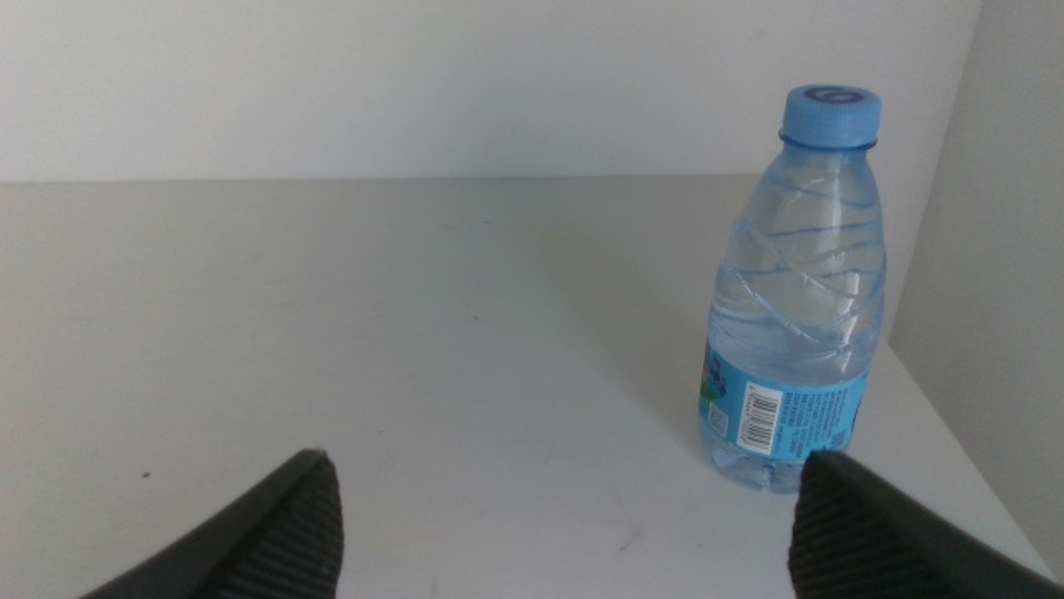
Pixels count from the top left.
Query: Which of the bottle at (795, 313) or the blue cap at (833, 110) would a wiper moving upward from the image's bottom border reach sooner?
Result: the bottle
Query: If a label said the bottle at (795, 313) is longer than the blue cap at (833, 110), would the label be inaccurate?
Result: no
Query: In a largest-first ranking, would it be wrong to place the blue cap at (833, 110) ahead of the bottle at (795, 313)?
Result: yes
